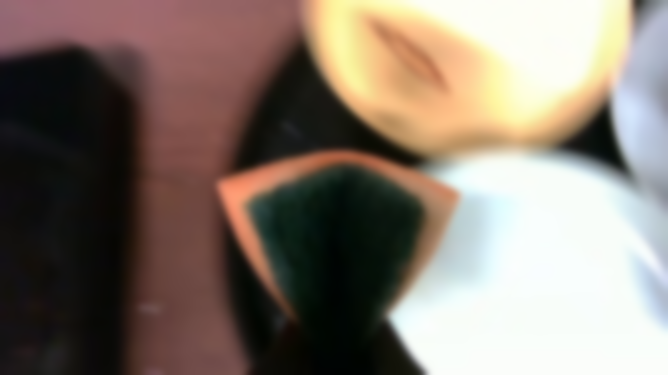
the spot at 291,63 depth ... 0.226 metres.
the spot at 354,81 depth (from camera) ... 0.208 metres.
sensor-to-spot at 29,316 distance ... 0.209 metres.
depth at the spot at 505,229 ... 0.187 metres.
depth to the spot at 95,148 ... 0.233 metres.
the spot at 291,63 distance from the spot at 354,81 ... 0.048 metres.
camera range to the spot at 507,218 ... 0.189 metres.
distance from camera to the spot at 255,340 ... 0.188 metres.
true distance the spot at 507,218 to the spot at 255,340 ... 0.156 metres.
